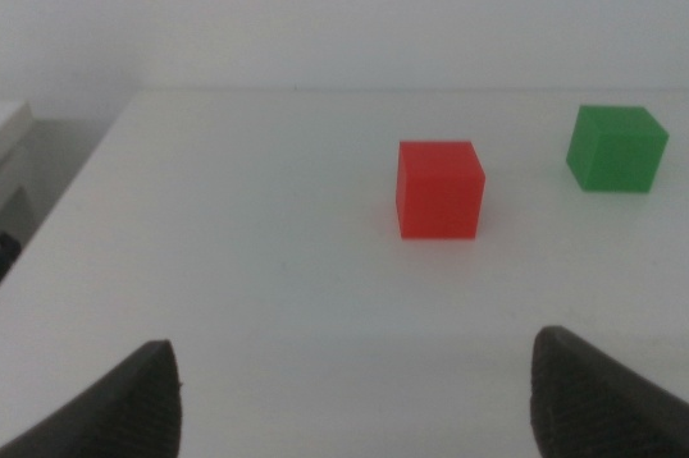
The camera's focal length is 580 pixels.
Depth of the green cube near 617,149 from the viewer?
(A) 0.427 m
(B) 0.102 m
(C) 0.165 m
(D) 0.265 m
(A)
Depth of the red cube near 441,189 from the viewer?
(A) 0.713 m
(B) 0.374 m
(B)
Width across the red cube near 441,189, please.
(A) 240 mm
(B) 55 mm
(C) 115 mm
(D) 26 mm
(B)
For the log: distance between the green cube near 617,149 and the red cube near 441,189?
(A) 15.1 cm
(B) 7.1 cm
(A)
